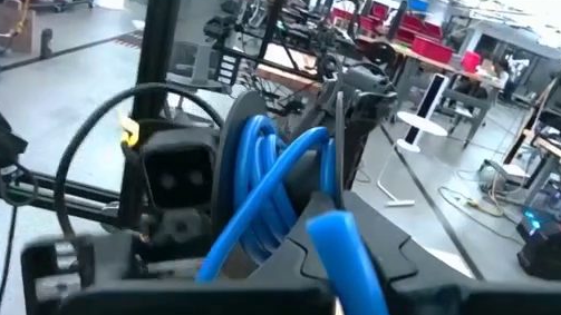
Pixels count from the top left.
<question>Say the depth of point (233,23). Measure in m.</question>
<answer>Along the camera's viewing axis, point (233,23) is 2.067 m out.</answer>
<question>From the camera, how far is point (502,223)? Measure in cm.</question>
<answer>From where the picture was taken, point (502,223) is about 301.2 cm away.</answer>
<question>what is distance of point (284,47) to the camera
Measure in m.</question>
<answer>In camera coordinates, point (284,47) has a depth of 2.310 m.</answer>
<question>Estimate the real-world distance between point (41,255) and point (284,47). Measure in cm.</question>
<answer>The segment joining point (41,255) and point (284,47) has a length of 223.5 cm.</answer>
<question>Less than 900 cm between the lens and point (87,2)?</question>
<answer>Yes</answer>
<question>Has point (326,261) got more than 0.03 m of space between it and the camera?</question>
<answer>Yes</answer>
